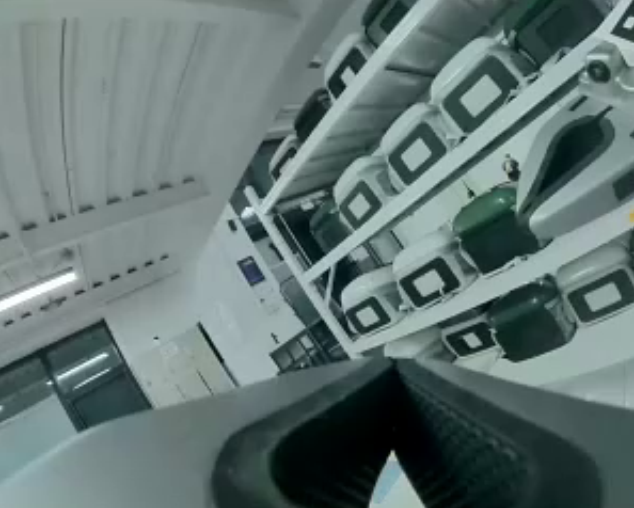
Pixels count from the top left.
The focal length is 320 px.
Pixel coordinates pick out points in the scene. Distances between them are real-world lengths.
### Tell me how far it is between the spot at pixel (x=502, y=346) and the spot at pixel (x=413, y=116). A rough figure will do.
about 1.0 m

### Tell me how far it is between the spot at pixel (x=116, y=75) and the spot at pixel (x=223, y=293). A rough figure will do.
about 3.6 m

### Tell me how far it is between the spot at pixel (x=319, y=325) and the spot at pixel (x=436, y=263). A rough figure will do.
about 4.5 m

### Find the depth of the spot at pixel (x=502, y=346). A rough figure will do.
about 1.1 m

### Estimate depth: the spot at pixel (x=436, y=263). A rough figure will do.
about 1.2 m

